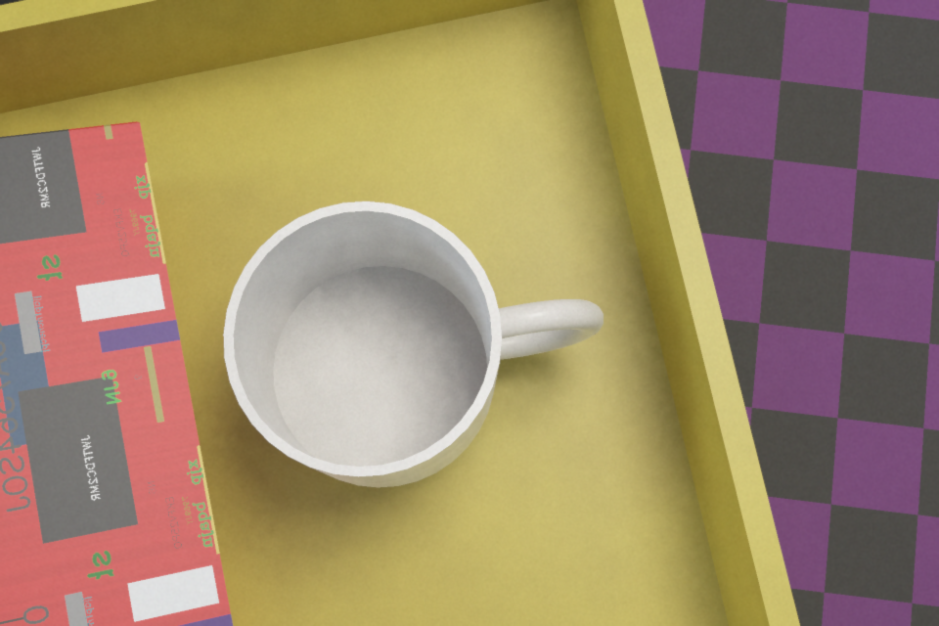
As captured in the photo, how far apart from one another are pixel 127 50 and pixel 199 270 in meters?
0.085

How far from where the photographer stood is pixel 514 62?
0.526 m

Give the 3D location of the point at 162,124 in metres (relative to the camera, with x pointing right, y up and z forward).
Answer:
(-0.119, 0.073, 0.522)

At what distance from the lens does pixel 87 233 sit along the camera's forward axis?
44.0 centimetres

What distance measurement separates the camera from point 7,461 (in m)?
0.418

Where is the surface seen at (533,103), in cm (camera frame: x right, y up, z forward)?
(2.5, 8.2, 52.3)

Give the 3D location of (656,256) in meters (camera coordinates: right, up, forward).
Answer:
(0.066, 0.020, 0.477)

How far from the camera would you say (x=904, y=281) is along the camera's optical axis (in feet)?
1.690

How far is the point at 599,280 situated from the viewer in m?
0.512

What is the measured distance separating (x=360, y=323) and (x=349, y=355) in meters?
0.013

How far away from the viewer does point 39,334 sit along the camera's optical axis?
42.9 cm

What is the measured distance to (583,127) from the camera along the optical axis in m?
0.522

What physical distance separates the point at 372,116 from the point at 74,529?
19.6cm

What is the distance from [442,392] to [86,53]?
17.8 cm

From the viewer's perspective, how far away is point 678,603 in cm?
49.2

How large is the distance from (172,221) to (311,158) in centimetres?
5.8

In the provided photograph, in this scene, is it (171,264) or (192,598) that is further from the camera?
(171,264)

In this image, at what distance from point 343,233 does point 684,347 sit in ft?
0.402

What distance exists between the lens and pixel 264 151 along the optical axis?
0.520 metres
